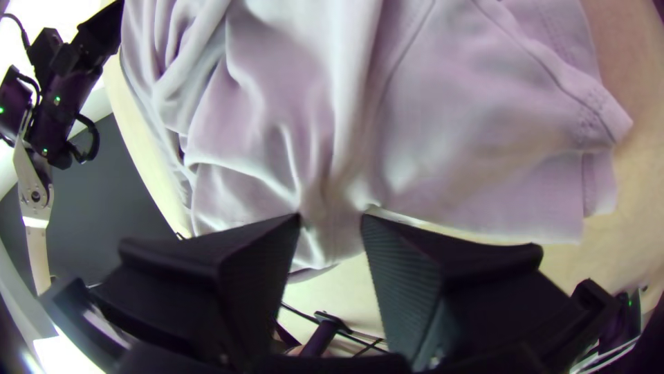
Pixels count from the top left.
closer to camera: the surface at (315, 221) or the surface at (339, 7)?
Answer:
The surface at (339, 7).
Tell me which of the surface at (348, 334) and the surface at (306, 216) is more distant from the lens.
Answer:
The surface at (348, 334).
What's the spatial distance between the surface at (348, 95) and the surface at (315, 221)? Don't use digits.
Answer:
Six centimetres.
Checking: how far is the surface at (386, 224) from my camera right now? Don't use digits.
Answer:
Eight centimetres.
At what distance from the camera does the surface at (417, 202) appear? Don't use digits.
Answer:
Ten centimetres.
The surface at (386, 224) from the surface at (417, 202), distance? Don't use digits.
Answer:
Three centimetres.
